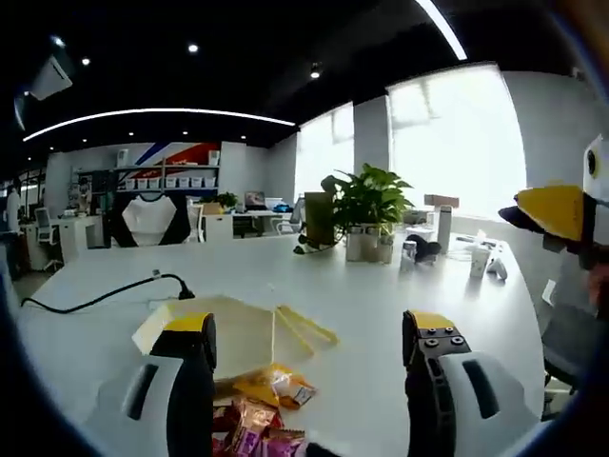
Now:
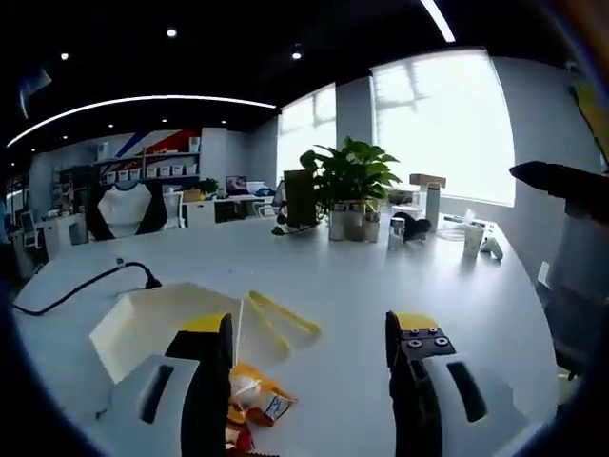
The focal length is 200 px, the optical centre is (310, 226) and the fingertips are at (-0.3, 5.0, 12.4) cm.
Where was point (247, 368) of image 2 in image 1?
[279, 365]
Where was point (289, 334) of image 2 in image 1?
[312, 340]
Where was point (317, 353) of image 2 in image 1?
[335, 356]
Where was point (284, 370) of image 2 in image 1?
[309, 368]
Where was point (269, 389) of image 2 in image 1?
[297, 382]
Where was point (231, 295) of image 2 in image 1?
[263, 308]
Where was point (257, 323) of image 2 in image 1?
[285, 330]
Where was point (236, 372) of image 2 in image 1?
[271, 368]
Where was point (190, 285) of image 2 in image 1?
[223, 297]
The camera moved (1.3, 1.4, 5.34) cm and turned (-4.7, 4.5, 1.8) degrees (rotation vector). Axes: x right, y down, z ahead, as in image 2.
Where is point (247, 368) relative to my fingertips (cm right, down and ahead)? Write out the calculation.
Match in image 1: (279, 365)
Lens distortion: too large to triangulate
Depth by eye ≈ 15.3 cm
Right of the camera ≈ -6.1 cm
Down from the camera ≈ 14.0 cm
Offset = (right, down, depth) - fingertips = (-6.1, 14.0, 15.3) - (-0.3, 5.0, 12.4) = (-5.8, 9.0, 2.9) cm
Would closing now pinch that exact spot? no
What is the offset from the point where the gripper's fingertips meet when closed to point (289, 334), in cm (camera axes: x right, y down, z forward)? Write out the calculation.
Match in image 1: (312, 340)
Lens distortion: too large to triangulate
Depth by eye ≈ 22.1 cm
Right of the camera ≈ -2.6 cm
Down from the camera ≈ 13.4 cm
Offset = (right, down, depth) - fingertips = (-2.6, 13.4, 22.1) - (-0.3, 5.0, 12.4) = (-2.3, 8.4, 9.7) cm
Would closing now pinch that exact spot? no
